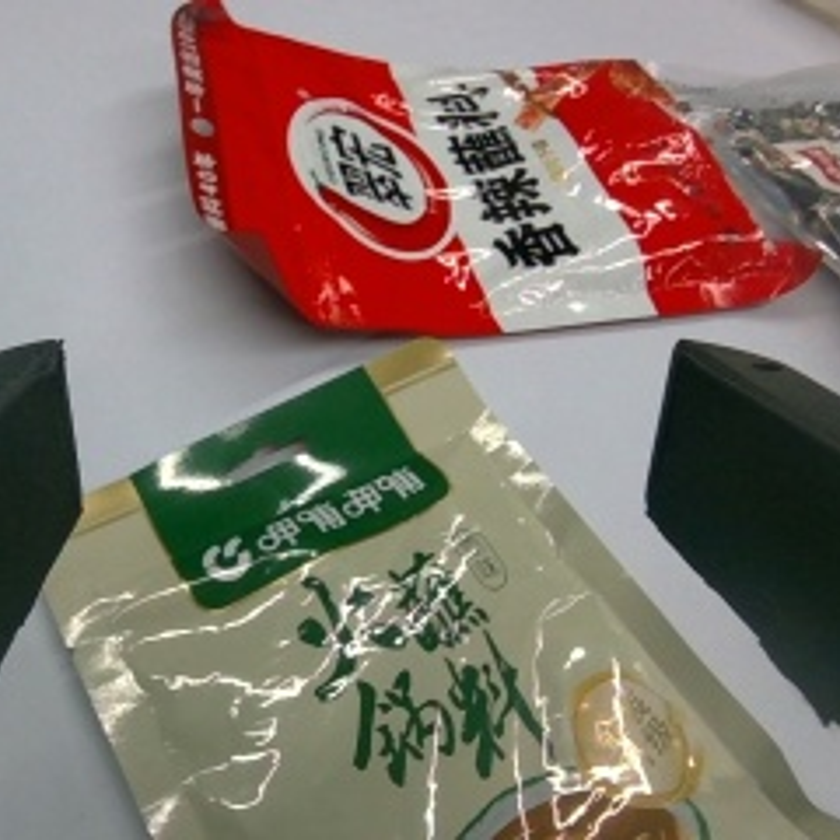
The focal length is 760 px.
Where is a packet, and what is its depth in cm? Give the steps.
Position in the image: (456, 201)
Endpoints: (186, 151), (788, 239)
Size in the image = sqrt((788 - 186)**2 + (239 - 151)**2) = 608 px
True size ~ 22.0 cm
Distance from the camera = focal length * true size / size in the image = 760 * 22.0 / 608 = 27.5 cm
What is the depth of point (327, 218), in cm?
25.7
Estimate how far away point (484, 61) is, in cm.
36.7
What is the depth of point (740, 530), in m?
0.09
